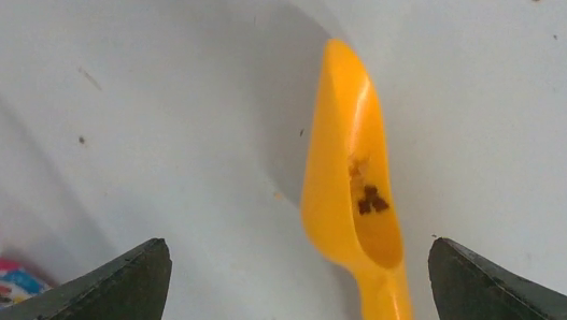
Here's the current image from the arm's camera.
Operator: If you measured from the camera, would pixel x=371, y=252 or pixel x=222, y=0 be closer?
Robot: Looking at pixel x=371, y=252 and pixel x=222, y=0, the camera sits closer to pixel x=371, y=252.
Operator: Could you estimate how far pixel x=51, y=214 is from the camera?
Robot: As far as I can tell, pixel x=51, y=214 is 36.5 cm from the camera.
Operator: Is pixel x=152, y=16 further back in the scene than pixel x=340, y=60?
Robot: Yes
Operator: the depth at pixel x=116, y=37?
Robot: The distance between the lens and pixel x=116, y=37 is 32.7 cm.
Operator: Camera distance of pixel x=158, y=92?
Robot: The camera sees pixel x=158, y=92 at a depth of 31.8 cm.
